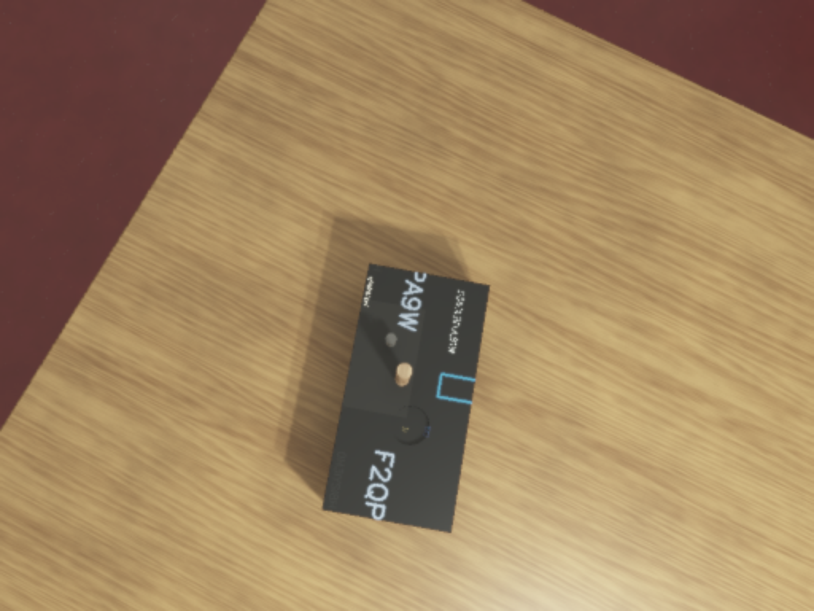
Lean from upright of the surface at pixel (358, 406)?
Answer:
90°.
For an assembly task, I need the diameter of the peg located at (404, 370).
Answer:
1.0 cm.
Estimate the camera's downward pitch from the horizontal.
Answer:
78°.
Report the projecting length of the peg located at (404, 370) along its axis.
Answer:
4.9 cm.
